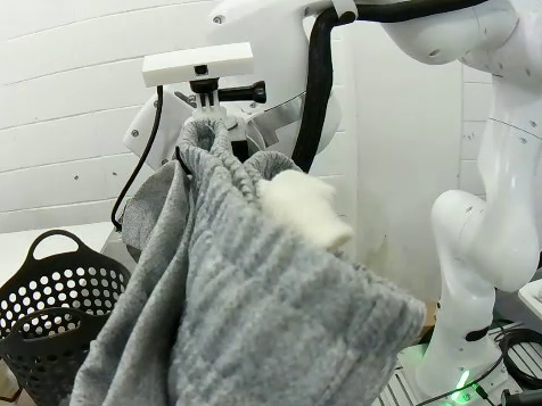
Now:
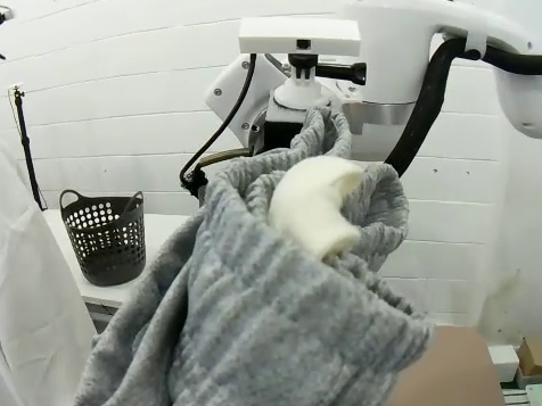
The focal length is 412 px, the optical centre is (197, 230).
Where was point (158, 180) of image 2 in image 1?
[2, 200]
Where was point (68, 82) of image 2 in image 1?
out of view
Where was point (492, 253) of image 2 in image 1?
[354, 223]
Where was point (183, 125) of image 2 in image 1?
[19, 140]
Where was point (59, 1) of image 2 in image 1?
out of view
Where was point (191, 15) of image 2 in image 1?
[18, 27]
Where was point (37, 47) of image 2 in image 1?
out of view
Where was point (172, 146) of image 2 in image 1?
[10, 163]
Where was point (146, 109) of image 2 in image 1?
out of view
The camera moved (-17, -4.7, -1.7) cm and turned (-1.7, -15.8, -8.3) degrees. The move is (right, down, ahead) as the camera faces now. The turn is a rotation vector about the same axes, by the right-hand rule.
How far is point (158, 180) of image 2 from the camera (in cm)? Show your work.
Match in image 1: (2, 200)
Lens distortion: too large to triangulate
Estimated depth ≈ 189.9 cm
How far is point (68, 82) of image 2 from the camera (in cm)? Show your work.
Match in image 1: out of view, so can't triangulate
Estimated depth ≈ 183.6 cm
